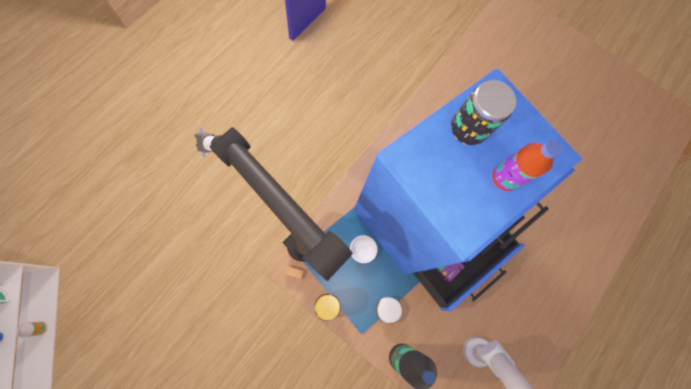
Between the can at column 389, row 309 and the bottle at column 413, row 366, the one more in the foreground is the bottle.
In camera coordinates, the box at column 294, row 272 has a depth of 1.2 m.
Measured from the camera, the bowl at column 363, row 248 is 1.3 m away.
The 3D distance between the can at column 389, row 309 and the box at column 294, row 272 comes to 0.3 m.
